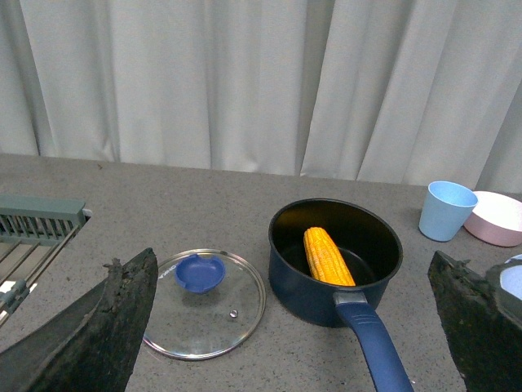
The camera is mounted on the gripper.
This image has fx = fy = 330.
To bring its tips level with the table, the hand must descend 27.8 cm.
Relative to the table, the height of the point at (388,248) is 6.5 cm.
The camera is 35.0 cm above the table.
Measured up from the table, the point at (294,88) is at 19.0 cm.
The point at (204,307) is 0.0 cm above the table.
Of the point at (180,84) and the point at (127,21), the point at (180,84) is lower.
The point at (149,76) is 19.3 cm above the table.
